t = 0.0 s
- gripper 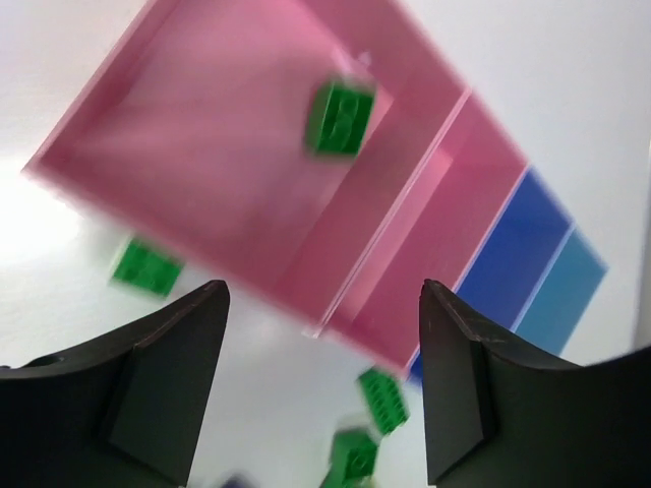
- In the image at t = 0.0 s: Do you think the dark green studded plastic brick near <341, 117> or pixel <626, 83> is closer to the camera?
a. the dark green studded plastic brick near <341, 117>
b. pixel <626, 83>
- a. the dark green studded plastic brick near <341, 117>
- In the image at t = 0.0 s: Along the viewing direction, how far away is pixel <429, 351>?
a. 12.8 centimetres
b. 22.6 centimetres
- a. 12.8 centimetres
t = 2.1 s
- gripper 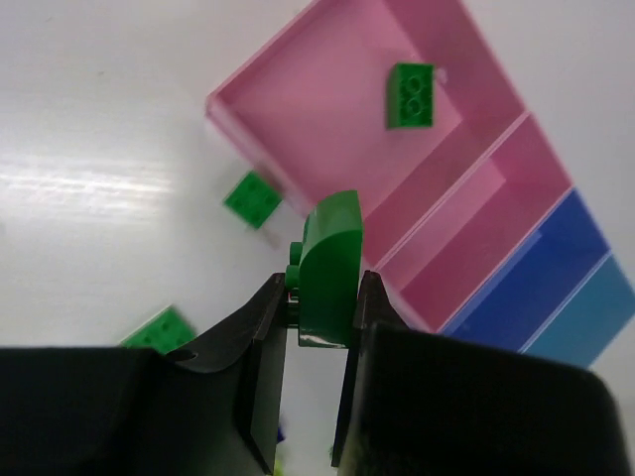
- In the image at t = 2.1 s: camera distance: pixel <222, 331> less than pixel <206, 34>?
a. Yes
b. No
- a. Yes
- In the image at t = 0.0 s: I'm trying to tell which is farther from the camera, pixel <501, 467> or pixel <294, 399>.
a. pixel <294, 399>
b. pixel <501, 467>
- a. pixel <294, 399>
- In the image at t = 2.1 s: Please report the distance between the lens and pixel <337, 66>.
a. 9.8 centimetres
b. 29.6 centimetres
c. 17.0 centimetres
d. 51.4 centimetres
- b. 29.6 centimetres
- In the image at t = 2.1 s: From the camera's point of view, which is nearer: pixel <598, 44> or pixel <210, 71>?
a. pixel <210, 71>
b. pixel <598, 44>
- a. pixel <210, 71>
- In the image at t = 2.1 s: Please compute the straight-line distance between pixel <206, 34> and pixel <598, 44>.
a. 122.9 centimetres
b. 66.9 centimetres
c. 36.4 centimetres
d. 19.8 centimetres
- c. 36.4 centimetres
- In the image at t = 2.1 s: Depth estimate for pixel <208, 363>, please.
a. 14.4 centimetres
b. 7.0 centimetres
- b. 7.0 centimetres
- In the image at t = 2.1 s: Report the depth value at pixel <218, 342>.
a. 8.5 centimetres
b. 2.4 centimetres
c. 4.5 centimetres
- a. 8.5 centimetres
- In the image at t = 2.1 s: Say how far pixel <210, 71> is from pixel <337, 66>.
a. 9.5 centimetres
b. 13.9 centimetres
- a. 9.5 centimetres
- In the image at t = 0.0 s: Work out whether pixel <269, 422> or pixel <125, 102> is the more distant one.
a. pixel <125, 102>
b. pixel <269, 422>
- b. pixel <269, 422>
